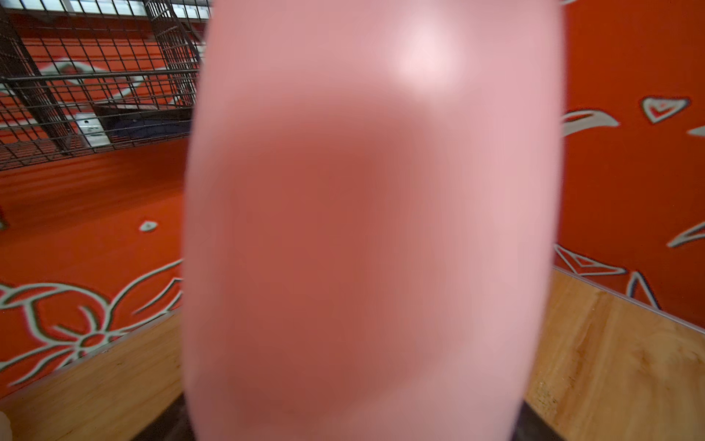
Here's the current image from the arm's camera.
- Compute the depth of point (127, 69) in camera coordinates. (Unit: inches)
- about 11.7 inches
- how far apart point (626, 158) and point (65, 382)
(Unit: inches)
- about 33.1 inches
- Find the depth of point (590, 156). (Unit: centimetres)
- about 41.4 centimetres
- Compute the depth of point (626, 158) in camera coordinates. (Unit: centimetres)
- about 38.4 centimetres
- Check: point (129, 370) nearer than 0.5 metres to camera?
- yes
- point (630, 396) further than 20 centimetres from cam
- yes
